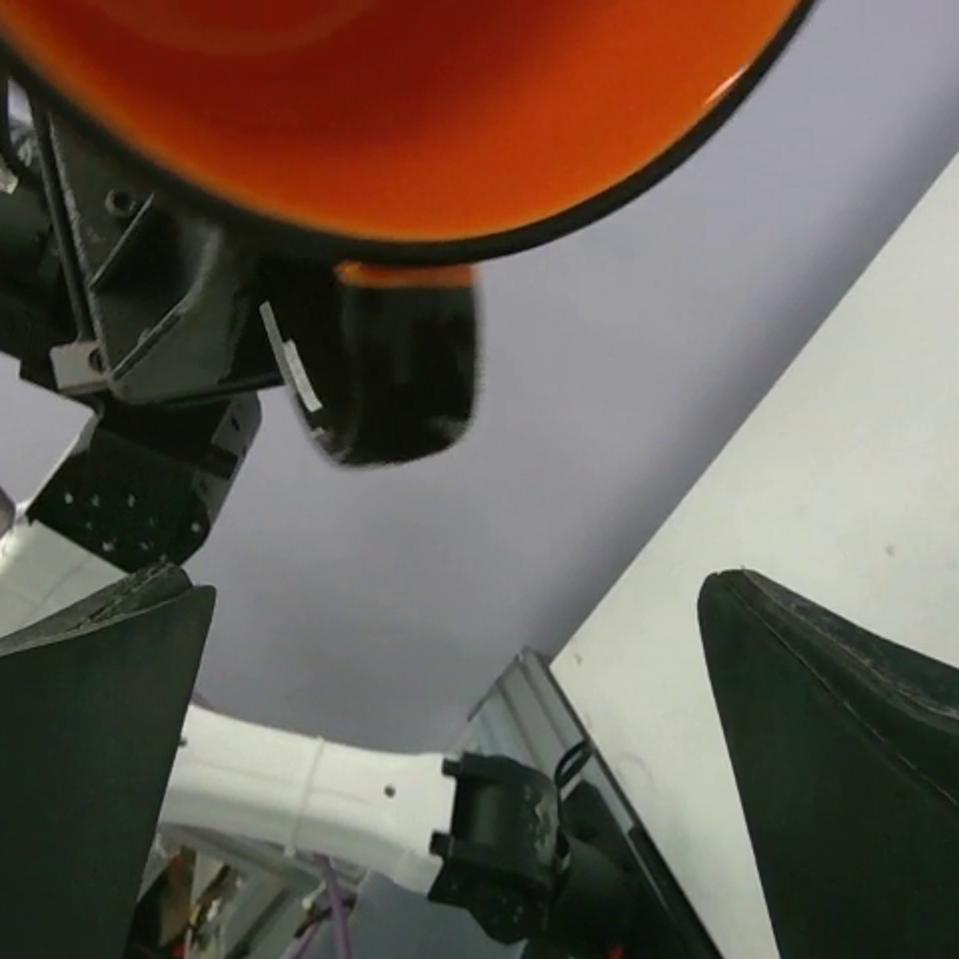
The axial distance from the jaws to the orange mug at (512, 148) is 0.013 meters.
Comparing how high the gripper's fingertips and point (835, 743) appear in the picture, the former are higher.
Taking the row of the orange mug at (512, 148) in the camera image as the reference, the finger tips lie below it.
